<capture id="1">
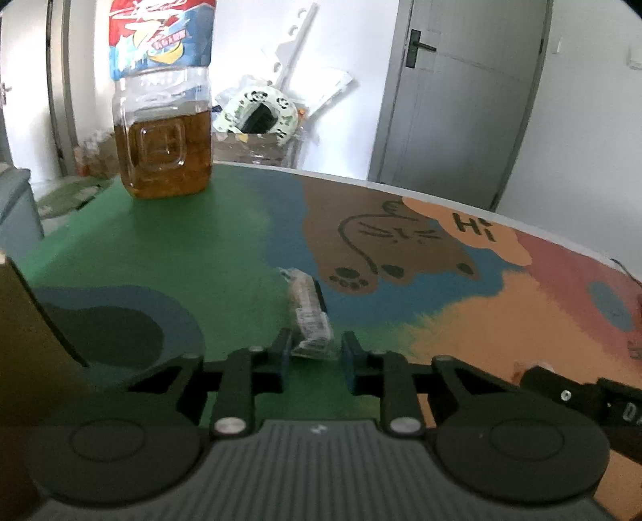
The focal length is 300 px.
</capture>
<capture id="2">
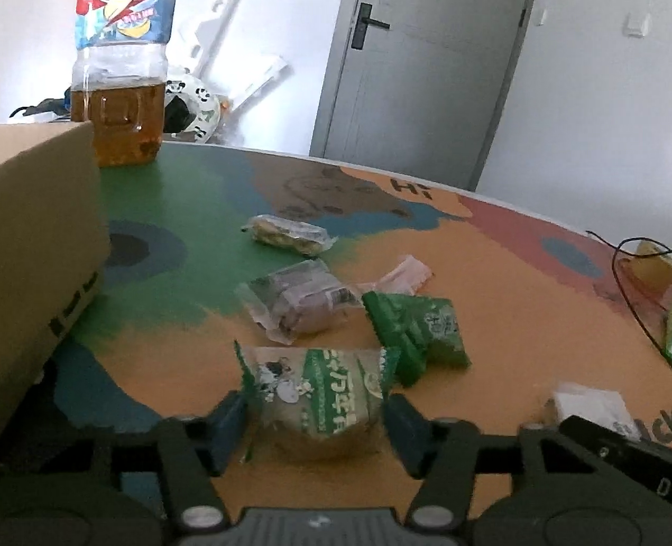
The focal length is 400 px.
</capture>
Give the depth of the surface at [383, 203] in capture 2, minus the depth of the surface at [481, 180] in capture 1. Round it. -1.2 m
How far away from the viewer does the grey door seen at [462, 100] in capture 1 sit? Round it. 1.3 m
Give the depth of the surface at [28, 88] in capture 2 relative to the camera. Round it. 1.5 m
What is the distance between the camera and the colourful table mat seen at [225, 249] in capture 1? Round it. 0.2 m
